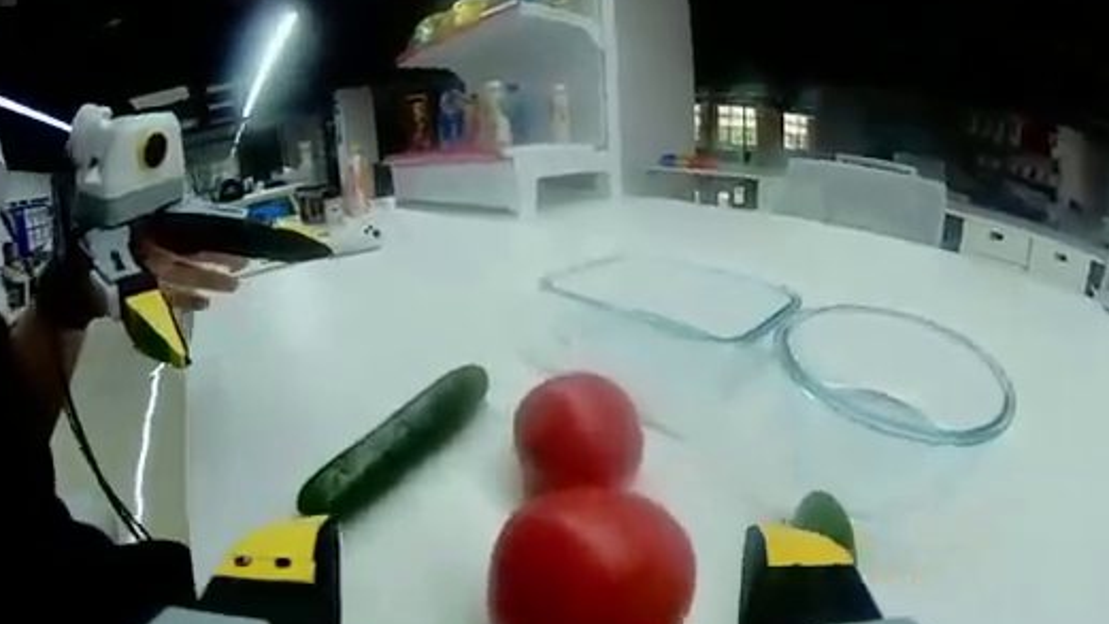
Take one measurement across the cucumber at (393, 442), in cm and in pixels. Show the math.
Physical size ≈ 3.2 cm
Edge pixels: (379, 423), (413, 468)
Size in pixels = sqrt((413 - 379)^2 + (468 - 423)^2) = 56 px
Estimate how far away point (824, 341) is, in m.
0.265
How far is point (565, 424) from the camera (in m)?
0.206
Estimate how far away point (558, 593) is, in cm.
11.4
